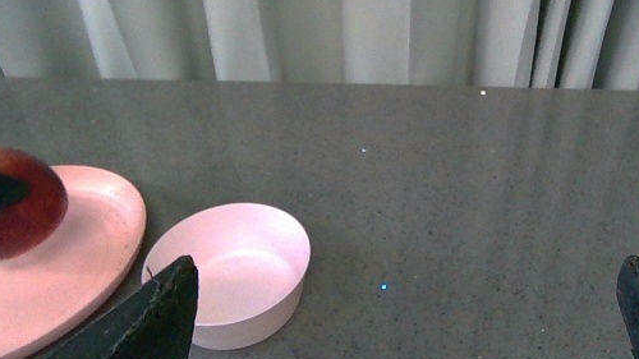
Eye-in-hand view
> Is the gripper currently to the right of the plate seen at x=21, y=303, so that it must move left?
yes
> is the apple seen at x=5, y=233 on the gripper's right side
no
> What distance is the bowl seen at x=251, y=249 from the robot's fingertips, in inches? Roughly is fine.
14in from the fingertips.
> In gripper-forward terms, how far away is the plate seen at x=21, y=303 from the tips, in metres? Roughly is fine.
Close to 0.20m.
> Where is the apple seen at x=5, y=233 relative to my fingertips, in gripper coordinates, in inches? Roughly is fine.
Move the gripper 11in left, 7in down and 9in forward.
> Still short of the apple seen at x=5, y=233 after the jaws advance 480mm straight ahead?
no
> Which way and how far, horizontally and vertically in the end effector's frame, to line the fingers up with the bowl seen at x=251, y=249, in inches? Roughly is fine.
In the gripper's frame, pointing the fingers straight at the bowl seen at x=251, y=249 calls for a shift of 4in left and 9in down.
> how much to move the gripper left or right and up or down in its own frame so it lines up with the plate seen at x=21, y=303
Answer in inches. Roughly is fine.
The sideways and vertical offset from the gripper's axis to the plate seen at x=21, y=303 is 11in left and 9in down.
